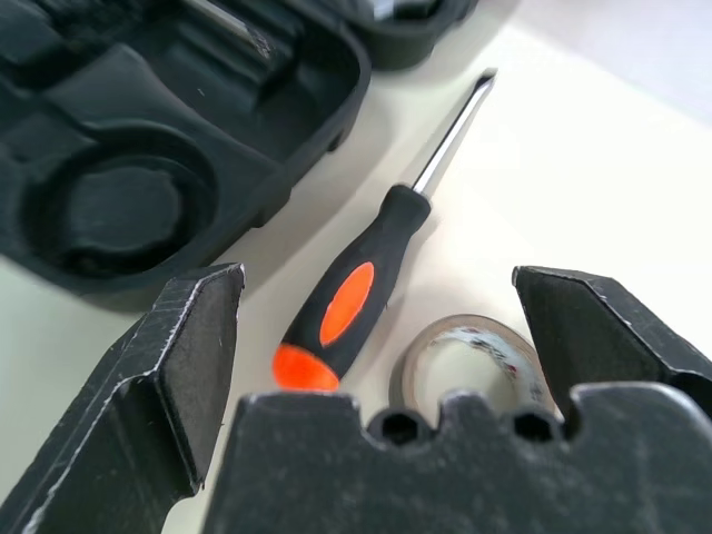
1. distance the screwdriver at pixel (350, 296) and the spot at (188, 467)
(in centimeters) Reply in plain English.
The 3D distance between the screwdriver at pixel (350, 296) and the spot at (188, 467) comes to 8.8 centimeters.
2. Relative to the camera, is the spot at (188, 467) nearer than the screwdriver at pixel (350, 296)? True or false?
True
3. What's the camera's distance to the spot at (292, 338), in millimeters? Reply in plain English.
Relative to the camera, the spot at (292, 338) sits at a depth of 141 millimeters.
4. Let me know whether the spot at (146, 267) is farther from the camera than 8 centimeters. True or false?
True
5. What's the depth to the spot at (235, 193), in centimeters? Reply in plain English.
Looking through the camera, the spot at (235, 193) is about 14.2 centimeters away.
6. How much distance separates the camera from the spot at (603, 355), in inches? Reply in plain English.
The distance between the lens and the spot at (603, 355) is 2.8 inches.
